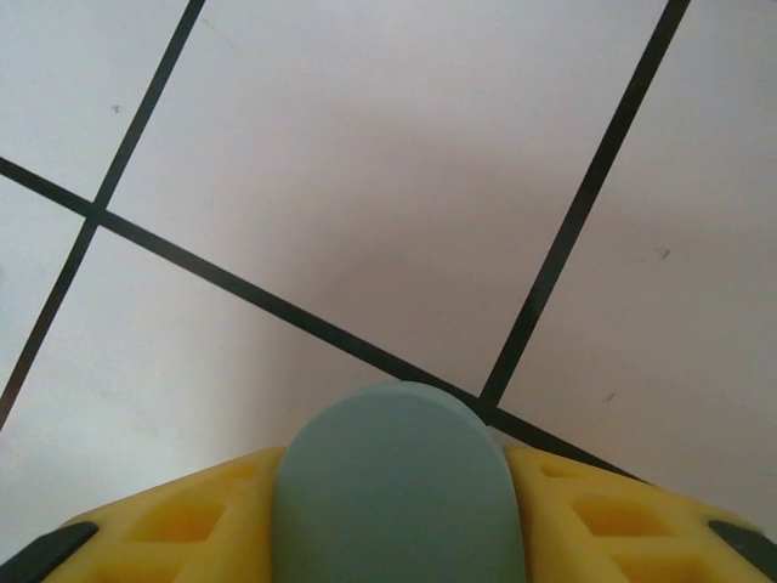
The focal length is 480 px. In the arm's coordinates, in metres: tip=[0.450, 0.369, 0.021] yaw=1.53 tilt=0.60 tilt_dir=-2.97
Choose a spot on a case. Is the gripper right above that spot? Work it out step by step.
Case: at (401, 481)
Spot straight below the gripper: (398, 473)
Gap right in the picture: about 0.004 m
Gap up in the picture: about 0.004 m
Picture right, in the arm's axes = (cos(yaw), sin(yaw)) = (cos(1.53), sin(1.53)) = (0.041, 0.999)
Picture up, in the arm's axes = (-sin(yaw), cos(yaw)) = (-0.999, 0.041)
Move = gap right * picture right + gap up * picture up = 0.004 * (0.041, 0.999) + 0.004 * (-0.999, 0.041) = (-0.004, 0.004) m
Goal = tip + move = (0.450, 0.369) + (-0.004, 0.004) = (0.446, 0.373) m
Length of the move = sqrt((-0.004)^2 + 0.004^2) = 0.006 m
Lined up (within 0.02 m)? 0.006 < 0.02, so yes
